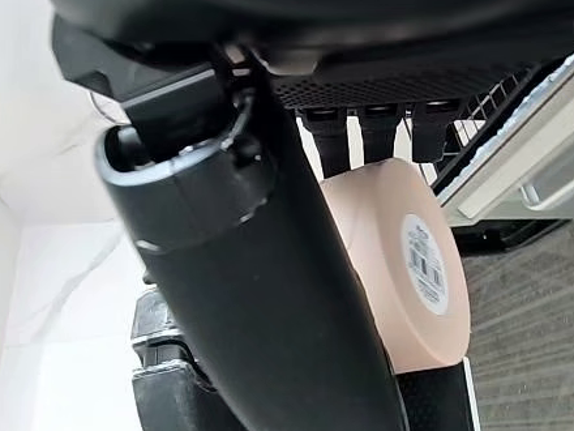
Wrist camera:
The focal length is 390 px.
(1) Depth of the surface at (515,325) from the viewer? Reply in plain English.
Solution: About 0.999 meters from the camera.
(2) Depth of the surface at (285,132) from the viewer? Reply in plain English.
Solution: About 0.075 meters from the camera.
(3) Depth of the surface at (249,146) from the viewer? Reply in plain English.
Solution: About 0.069 meters from the camera.
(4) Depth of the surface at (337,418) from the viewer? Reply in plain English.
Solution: About 0.089 meters from the camera.
